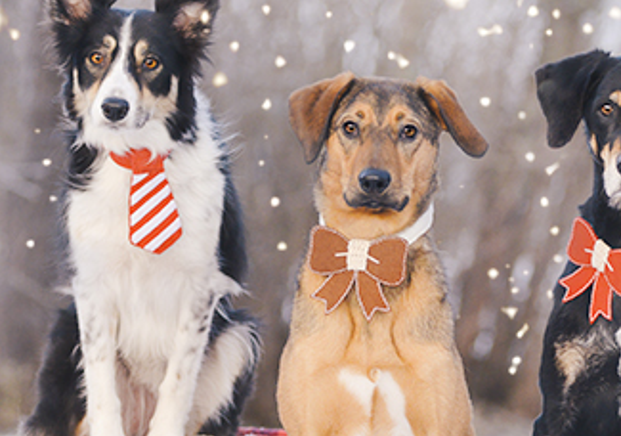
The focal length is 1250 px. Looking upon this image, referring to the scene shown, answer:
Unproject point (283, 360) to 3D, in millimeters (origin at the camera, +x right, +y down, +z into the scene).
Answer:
(-70, 377, 3310)

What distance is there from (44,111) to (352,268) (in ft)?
19.0

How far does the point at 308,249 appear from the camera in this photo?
10.9ft

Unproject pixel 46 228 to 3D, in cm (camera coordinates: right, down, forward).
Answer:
(-174, 8, 844)

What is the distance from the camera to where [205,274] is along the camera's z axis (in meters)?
3.71

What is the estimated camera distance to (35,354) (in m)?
8.75

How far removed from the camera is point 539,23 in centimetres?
779

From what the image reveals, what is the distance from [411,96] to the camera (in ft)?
10.9

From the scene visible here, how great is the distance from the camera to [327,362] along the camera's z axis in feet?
10.5

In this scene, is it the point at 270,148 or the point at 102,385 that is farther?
the point at 270,148

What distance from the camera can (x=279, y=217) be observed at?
7752mm

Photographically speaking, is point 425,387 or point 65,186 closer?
point 425,387

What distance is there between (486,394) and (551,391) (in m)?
5.27

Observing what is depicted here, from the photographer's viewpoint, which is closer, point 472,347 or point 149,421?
point 149,421

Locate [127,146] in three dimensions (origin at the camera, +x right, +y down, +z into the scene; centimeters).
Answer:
(-53, -21, 372)

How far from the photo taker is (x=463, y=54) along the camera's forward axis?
25.7ft

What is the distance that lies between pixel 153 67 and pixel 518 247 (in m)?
4.67

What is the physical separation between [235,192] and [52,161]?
3.75 metres

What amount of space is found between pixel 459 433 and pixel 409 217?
1.92ft

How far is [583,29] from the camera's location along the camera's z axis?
7847 mm

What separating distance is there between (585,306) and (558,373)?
189 mm

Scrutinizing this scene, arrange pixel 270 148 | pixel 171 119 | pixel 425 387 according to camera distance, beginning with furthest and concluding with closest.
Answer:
pixel 270 148 → pixel 171 119 → pixel 425 387

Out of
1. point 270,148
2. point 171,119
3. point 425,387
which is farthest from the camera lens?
point 270,148
